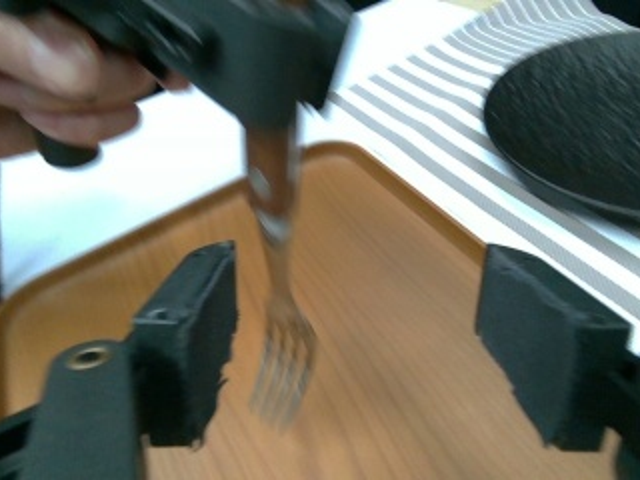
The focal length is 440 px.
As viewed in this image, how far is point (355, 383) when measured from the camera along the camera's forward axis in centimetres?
20.6

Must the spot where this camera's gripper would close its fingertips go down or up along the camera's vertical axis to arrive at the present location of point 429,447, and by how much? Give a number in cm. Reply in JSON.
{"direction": "down", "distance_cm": 8.0}

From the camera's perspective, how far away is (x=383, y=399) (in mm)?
199

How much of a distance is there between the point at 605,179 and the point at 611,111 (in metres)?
0.079

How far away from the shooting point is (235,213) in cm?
30.6

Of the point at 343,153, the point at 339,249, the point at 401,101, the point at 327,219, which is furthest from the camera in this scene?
the point at 401,101

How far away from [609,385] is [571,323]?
0.037 ft

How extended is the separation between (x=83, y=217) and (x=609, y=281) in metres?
0.358

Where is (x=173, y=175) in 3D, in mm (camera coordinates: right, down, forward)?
(-122, -54, 358)

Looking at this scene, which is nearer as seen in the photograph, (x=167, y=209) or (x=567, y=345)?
(x=567, y=345)

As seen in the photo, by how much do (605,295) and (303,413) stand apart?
0.160 m

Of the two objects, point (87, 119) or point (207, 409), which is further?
point (87, 119)

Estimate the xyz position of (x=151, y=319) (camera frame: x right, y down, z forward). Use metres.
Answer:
(-0.027, 0.013, 0.069)

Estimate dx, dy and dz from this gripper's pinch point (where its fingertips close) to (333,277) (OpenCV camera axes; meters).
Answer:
(0.000, 0.015, 0.139)

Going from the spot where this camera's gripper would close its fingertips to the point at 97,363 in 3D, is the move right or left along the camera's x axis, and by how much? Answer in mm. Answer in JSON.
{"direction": "left", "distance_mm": 41}

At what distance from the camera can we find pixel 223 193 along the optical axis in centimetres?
31.4

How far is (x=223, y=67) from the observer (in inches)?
3.80

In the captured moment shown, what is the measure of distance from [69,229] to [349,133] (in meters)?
0.233

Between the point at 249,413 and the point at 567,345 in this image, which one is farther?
the point at 249,413

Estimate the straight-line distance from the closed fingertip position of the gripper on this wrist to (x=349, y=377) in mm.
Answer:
113

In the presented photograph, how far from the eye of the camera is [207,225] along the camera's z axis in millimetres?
302

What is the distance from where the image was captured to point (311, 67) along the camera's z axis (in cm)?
9.7

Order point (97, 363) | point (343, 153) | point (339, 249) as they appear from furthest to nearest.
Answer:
point (343, 153) > point (339, 249) > point (97, 363)

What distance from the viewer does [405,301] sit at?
23.2cm

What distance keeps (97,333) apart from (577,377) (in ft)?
0.834

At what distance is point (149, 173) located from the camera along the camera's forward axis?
36.6cm

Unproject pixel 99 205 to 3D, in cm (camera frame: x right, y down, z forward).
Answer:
(-17.9, -2.8, 34.8)
